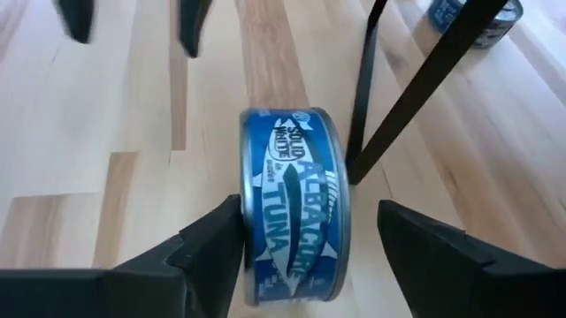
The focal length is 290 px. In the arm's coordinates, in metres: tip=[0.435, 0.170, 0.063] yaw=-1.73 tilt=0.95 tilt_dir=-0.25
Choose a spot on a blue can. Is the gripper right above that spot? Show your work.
Blue can: at (292, 208)
Going straight down, the gripper lands at: (315, 210)
Error right in the image ≈ -0.011 m
Error up in the image ≈ -0.008 m
Image right, in the arm's axes = (cos(yaw), sin(yaw)) = (cos(-1.73), sin(-1.73)) = (-0.159, -0.987)
Image up, in the arm's axes = (-sin(yaw), cos(yaw)) = (0.987, -0.159)
Move = error right × image right + error up × image up = -0.011 × (-0.159, -0.987) + (-0.008) × (0.987, -0.159) = (-0.006, 0.012) m
Target = tip + move = (0.435, 0.170) + (-0.006, 0.012) = (0.429, 0.182) m
Length of the move = √((-0.006)² + 0.012²) = 0.013 m
Lined up (within 0.02 m)? 0.013 < 0.02, so yes
